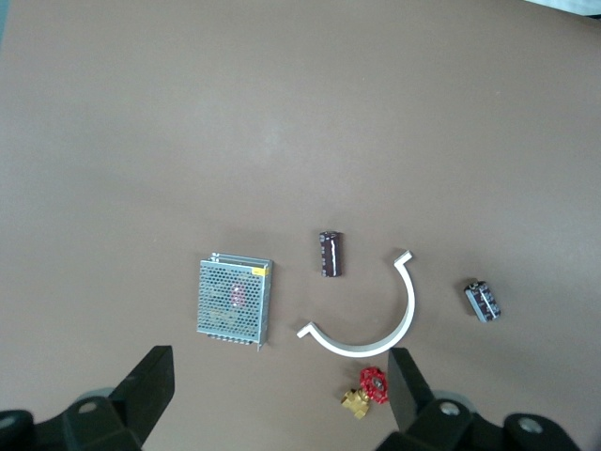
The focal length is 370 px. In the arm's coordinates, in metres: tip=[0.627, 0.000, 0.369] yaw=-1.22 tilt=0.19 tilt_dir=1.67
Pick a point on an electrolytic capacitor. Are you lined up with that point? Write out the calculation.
Electrolytic capacitor: at (330, 255)
Spot straight below the gripper: (344, 261)
Error right in the picture ≈ -0.018 m
Error up in the picture ≈ 0.012 m
Picture right, in the arm's axes = (cos(yaw), sin(yaw)) = (cos(-1.22), sin(-1.22)) = (0.344, -0.939)
Picture up, in the arm's axes = (-sin(yaw), cos(yaw)) = (0.939, 0.344)
Move = error right × picture right + error up × picture up = -0.018 × (0.344, -0.939) + 0.012 × (0.939, 0.344) = (0.005, 0.021) m
New position = tip + move = (0.627, 0.000) + (0.005, 0.021) = (0.632, 0.021) m
Distance to move = √(0.005² + 0.021²) = 0.022 m
Lined up (within 0.02 m)? 0.022 ≥ 0.02, so no
